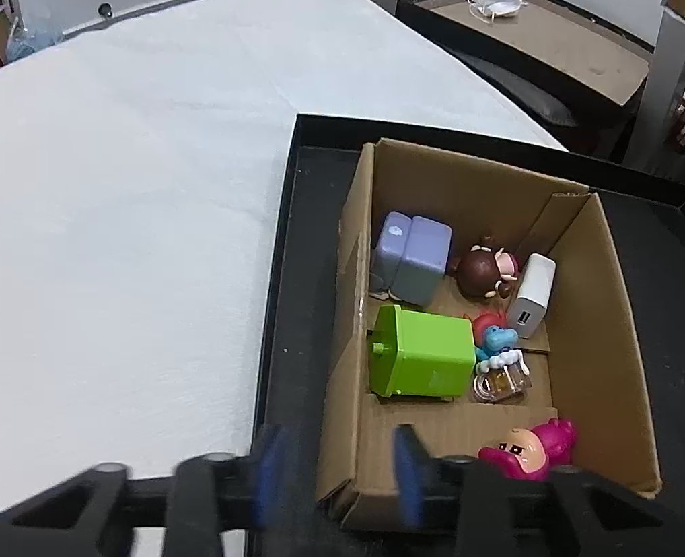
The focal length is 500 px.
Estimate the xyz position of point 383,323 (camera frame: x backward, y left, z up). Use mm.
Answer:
(-284, -23, -25)

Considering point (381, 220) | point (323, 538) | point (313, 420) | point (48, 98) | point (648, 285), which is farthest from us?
point (48, 98)

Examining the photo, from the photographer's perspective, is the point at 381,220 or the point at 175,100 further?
the point at 175,100

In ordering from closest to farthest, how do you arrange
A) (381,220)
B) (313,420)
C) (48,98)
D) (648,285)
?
1. (313,420)
2. (381,220)
3. (648,285)
4. (48,98)

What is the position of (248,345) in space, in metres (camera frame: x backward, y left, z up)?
(-0.312, 0.059, -0.042)

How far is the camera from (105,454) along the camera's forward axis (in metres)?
0.258

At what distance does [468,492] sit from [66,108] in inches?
20.12

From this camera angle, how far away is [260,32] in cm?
54.1

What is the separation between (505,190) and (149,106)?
0.340 m

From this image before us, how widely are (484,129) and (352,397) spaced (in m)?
0.368

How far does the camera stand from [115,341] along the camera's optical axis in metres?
0.302

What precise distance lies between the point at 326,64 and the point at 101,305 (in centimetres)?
34.8

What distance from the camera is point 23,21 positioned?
107.3cm

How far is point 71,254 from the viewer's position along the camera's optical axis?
13.28 inches

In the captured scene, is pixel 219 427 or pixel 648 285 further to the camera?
pixel 648 285

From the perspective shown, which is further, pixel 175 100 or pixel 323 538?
pixel 175 100

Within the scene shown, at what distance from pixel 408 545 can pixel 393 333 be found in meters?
0.119

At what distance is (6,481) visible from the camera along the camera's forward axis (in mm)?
237

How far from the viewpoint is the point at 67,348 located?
294 millimetres

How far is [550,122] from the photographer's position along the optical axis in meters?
0.555

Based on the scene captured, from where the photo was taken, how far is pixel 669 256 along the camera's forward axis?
1.335 feet

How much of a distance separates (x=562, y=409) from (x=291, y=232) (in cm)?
22.4

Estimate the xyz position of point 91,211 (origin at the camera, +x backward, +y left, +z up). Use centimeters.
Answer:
(-36.3, 19.9, 5.6)
